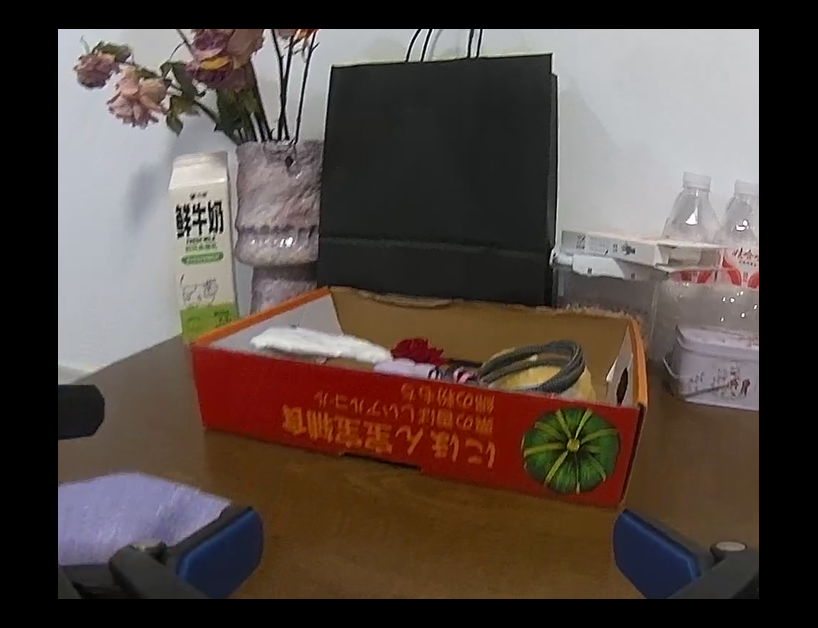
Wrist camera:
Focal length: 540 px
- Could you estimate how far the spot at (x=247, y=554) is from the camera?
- It's 11.0 cm away.
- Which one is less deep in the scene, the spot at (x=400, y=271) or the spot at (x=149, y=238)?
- The nearer one is the spot at (x=400, y=271).
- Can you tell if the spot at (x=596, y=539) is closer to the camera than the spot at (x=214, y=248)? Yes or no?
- Yes
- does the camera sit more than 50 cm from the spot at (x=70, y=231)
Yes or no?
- Yes
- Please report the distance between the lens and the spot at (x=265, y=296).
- 64.4 cm from the camera.
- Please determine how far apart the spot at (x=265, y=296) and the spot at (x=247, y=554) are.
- My estimate is 55.7 cm.
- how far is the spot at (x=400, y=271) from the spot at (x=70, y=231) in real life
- ~76.5 cm
